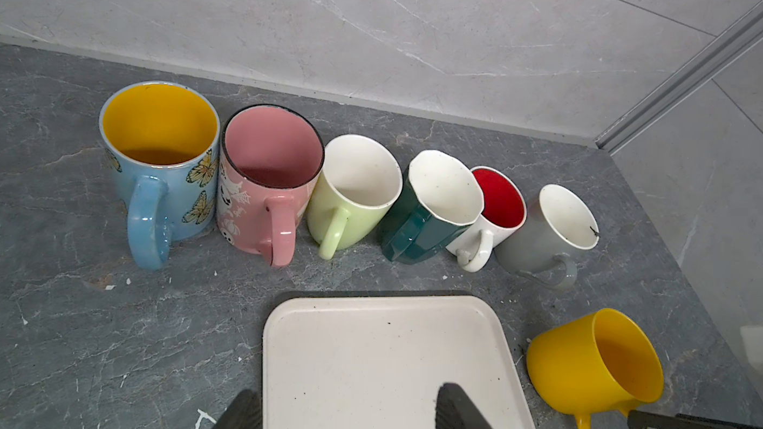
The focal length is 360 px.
In the camera image, which way does the gripper travel when it goes straight from the yellow mug near 593,364 over to the dark teal mug near 442,177: right or left?
Answer:
left
If the image is covered over from the bottom upward, is the yellow mug near 593,364 hidden before the pale green mug near 363,175?
Answer:
yes
If a wiper moved rightward across the whole photo, which would it pass later, the grey mug near 557,233 or the dark teal mug near 442,177?
Answer:
the grey mug
If this photo is mirrored horizontally, which side of the pale green mug near 363,175 will the white mug near 499,200 be on, right or left?
Answer:
left
